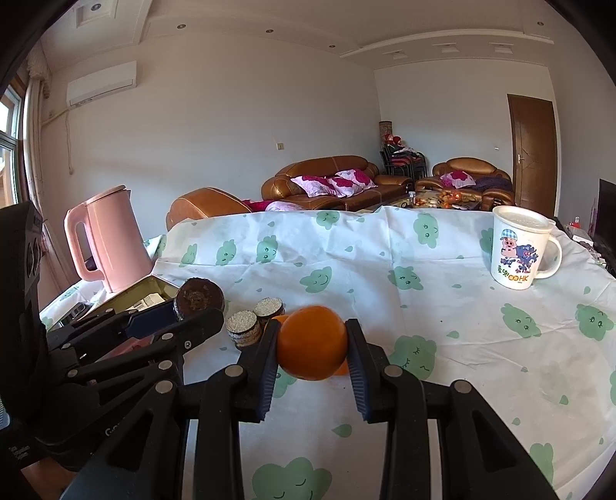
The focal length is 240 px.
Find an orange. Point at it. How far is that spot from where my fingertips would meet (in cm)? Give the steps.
Where the fingertips would meet: at (312, 330), depth ≈ 12.9 cm
Orange: at (311, 351), depth ≈ 9.4 cm
Forward = object depth − fingertip depth = 9.4 − 12.9 = -3.5 cm
Right of the fingertips ≈ -0.1 cm
Down from the fingertips ≈ 0.0 cm
Total distance = √(forward² + right² + down²) = √((-3.5)² + (-0.1)² + 0.0²) = 3.5 cm
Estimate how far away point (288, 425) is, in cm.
14.7
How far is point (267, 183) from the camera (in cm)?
269.3
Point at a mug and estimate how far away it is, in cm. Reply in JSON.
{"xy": [510, 269], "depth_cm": 23.2}
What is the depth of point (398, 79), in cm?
325.7
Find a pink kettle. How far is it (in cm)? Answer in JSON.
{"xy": [123, 261], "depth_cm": 38.8}
